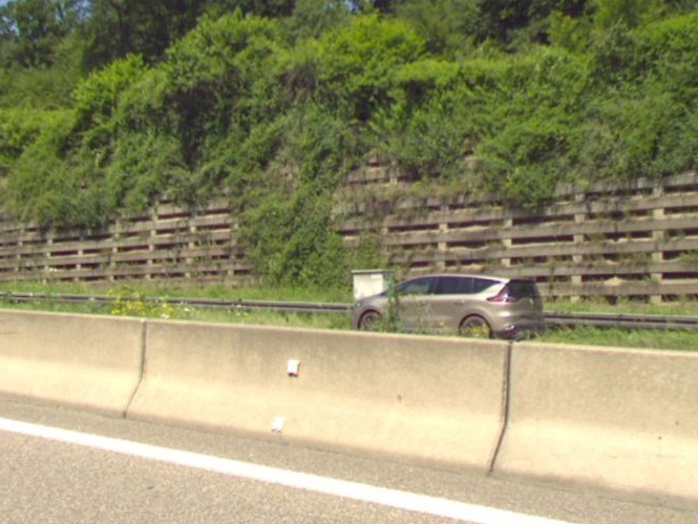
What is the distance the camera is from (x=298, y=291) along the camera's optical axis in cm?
3724

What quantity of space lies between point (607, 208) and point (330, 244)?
1023 centimetres

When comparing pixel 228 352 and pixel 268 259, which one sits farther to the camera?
pixel 268 259

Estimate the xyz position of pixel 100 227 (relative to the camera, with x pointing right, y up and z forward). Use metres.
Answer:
(-10.97, 1.47, 45.37)

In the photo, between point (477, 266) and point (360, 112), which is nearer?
point (477, 266)

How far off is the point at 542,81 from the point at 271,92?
11800 mm

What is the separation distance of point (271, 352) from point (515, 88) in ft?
90.5

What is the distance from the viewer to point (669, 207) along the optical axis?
3001cm

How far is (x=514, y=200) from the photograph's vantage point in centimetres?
3277

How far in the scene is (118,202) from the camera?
44937 mm

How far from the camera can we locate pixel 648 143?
30236mm

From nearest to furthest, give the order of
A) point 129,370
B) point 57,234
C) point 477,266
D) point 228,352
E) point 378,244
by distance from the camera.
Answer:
point 228,352 < point 129,370 < point 477,266 < point 378,244 < point 57,234

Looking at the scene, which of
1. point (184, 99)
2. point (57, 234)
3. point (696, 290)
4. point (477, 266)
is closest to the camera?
point (696, 290)

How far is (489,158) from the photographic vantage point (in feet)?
111

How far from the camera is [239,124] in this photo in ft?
134

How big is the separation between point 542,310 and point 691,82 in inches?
460

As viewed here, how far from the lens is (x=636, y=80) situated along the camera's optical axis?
1236 inches

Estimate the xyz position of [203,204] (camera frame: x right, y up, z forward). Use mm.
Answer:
(-5860, 2250, 41620)

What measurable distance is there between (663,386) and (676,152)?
25.4 metres

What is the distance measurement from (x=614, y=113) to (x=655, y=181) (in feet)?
8.22

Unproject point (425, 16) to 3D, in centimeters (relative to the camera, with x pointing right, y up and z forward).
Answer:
(454, 1433, 6277)

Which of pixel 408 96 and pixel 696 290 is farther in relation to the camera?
pixel 408 96

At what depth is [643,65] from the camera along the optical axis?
1242 inches
